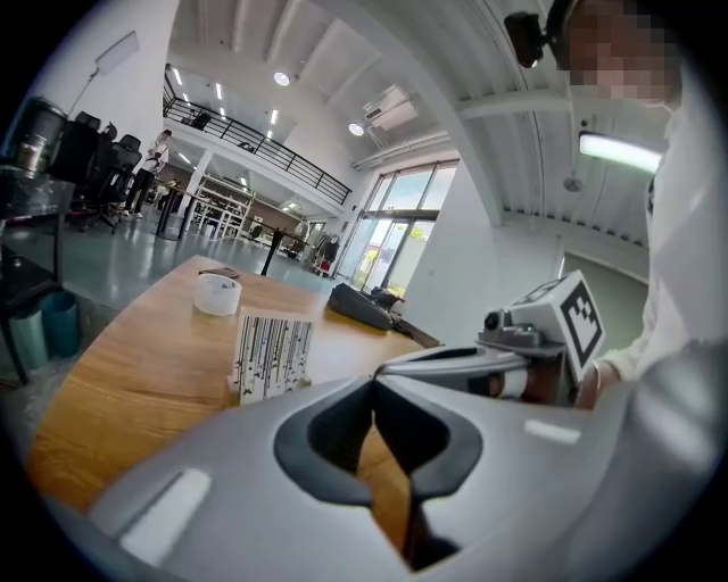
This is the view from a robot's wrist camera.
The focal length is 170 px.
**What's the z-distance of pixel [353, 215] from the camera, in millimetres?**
5384

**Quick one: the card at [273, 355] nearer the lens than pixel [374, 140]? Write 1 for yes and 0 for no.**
1

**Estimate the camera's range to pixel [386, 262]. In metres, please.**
4.424

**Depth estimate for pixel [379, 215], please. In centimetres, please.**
497.0

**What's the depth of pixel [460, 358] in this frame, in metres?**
0.118

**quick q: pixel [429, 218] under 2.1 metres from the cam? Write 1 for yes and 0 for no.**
0

